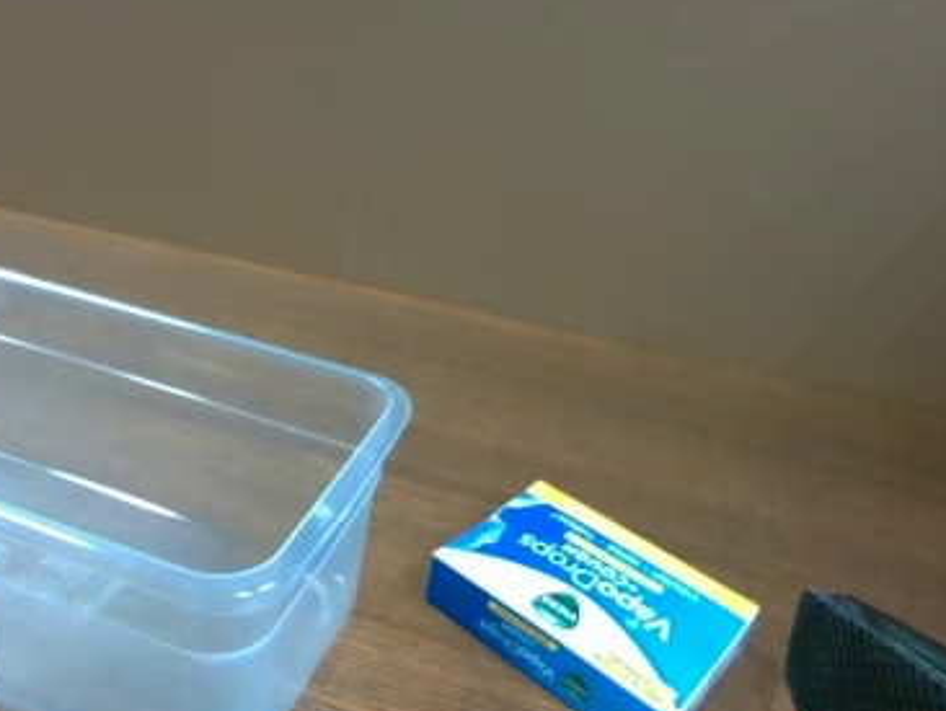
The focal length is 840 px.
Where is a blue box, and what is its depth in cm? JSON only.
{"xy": [600, 614], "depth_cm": 33.0}
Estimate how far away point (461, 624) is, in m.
0.350
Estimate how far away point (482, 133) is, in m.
0.585
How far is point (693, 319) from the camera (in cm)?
60.3
